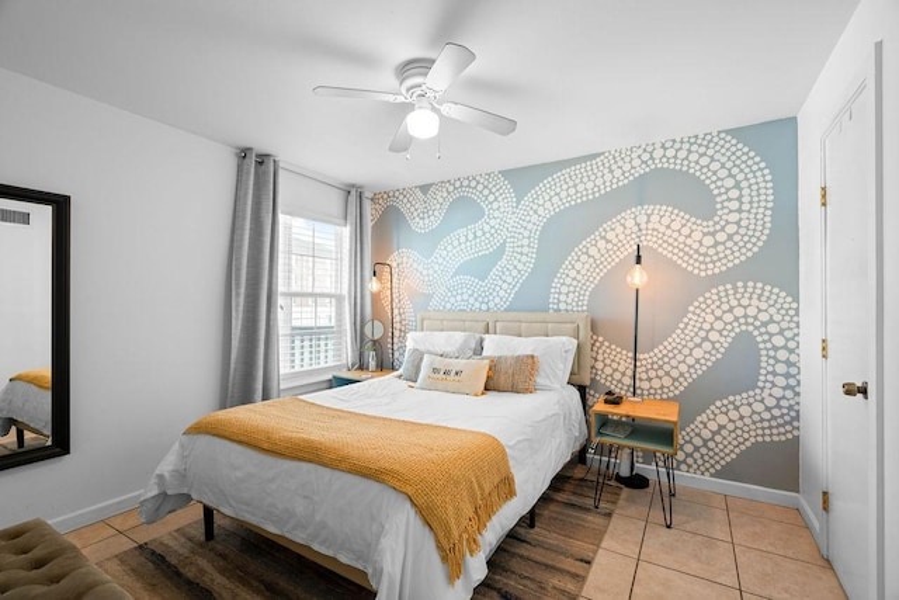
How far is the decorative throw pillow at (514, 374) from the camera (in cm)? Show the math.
Edges: (487, 374), (537, 374)
Actual size ≈ 35.2 cm
Size in pixels = 537 - 487 = 50 px
Focal length ≈ 420 px
Depth = focal length * actual size / size in pixels = 420 * 35.2 / 50 = 295.7 cm
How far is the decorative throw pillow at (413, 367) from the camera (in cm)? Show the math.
Edges: (418, 349), (406, 381)
Actual size ≈ 27.6 cm
Size in pixels = sqrt((418 - 406)^2 + (381 - 349)^2) = 34 px
Depth = focal length * actual size / size in pixels = 420 * 27.6 / 34 = 340.9 cm
